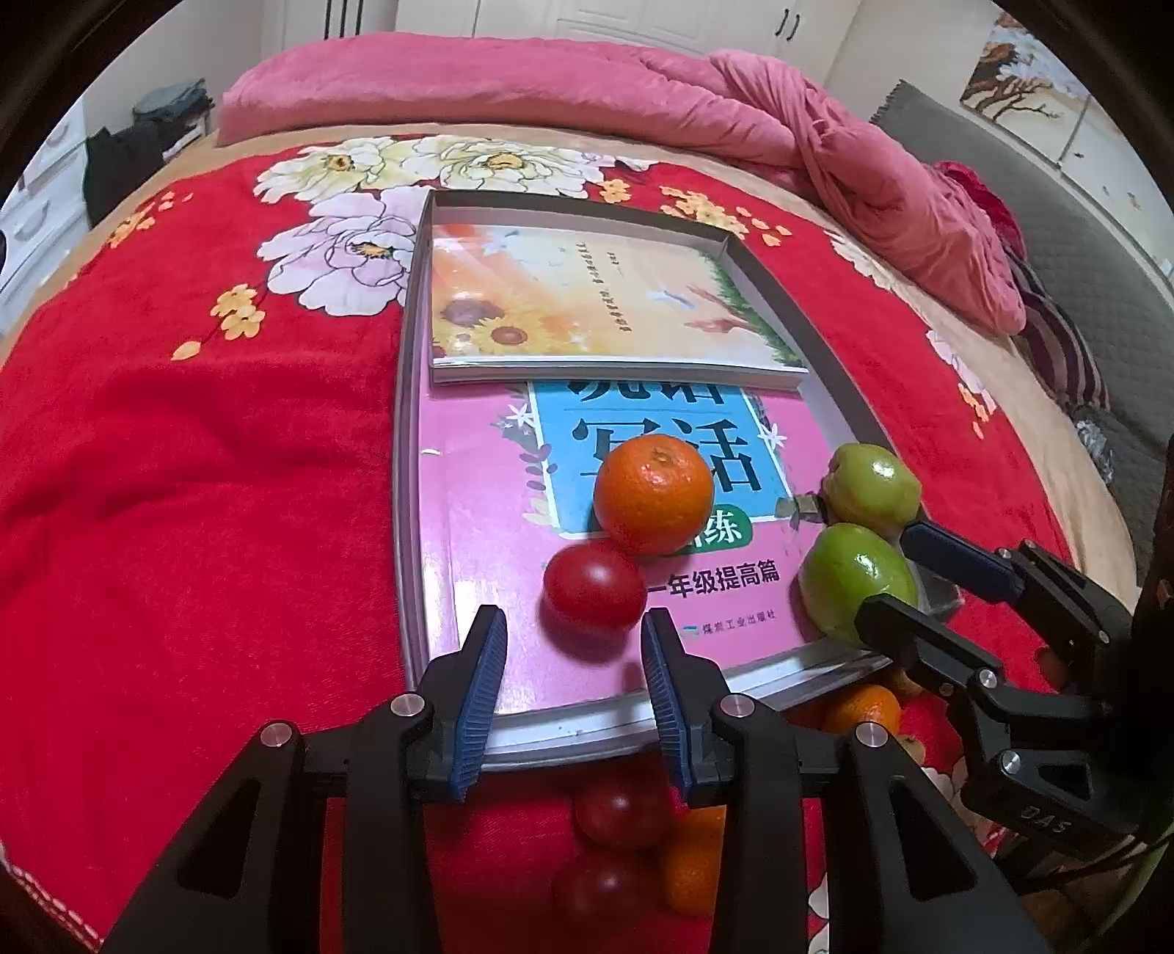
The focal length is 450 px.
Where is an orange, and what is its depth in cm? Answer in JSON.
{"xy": [654, 485], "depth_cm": 13.9}
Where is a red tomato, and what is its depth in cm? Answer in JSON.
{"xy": [593, 588], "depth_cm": 12.0}
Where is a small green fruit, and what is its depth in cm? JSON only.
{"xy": [850, 564], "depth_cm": 14.1}
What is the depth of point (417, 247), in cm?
18.9
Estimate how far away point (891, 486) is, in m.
0.166
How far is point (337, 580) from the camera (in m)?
0.132
